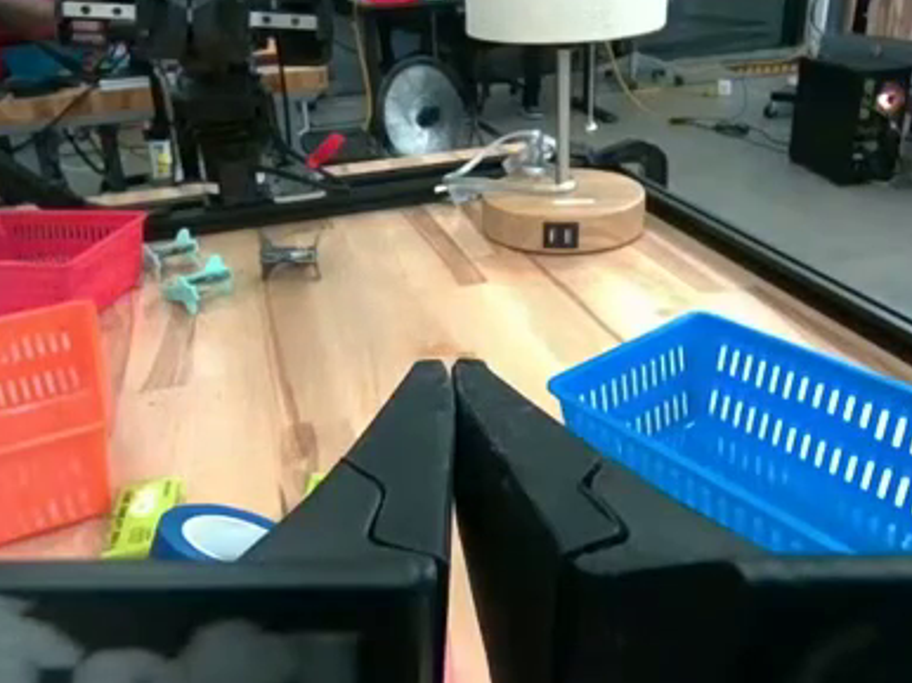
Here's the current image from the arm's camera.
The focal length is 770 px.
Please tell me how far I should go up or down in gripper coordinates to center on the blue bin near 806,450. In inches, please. The gripper's vertical error to the blue bin near 806,450, expressed in its own frame, is 6 inches down.
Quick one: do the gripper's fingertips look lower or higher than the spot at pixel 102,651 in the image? In the image, the gripper's fingertips appear higher than the spot at pixel 102,651.
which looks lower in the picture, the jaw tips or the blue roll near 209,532 The blue roll near 209,532 is lower in the picture.
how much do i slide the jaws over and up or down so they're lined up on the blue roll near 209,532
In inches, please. Pointing the fingers straight at the blue roll near 209,532 calls for a shift of 3 inches left and 6 inches down.
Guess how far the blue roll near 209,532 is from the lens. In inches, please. Relative to the camera, the blue roll near 209,532 sits at a depth of 12 inches.
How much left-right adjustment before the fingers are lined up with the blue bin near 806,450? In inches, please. The side offset from the fingertips to the blue bin near 806,450 works out to 7 inches right.
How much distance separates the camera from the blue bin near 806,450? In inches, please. The blue bin near 806,450 sits 14 inches from the camera.
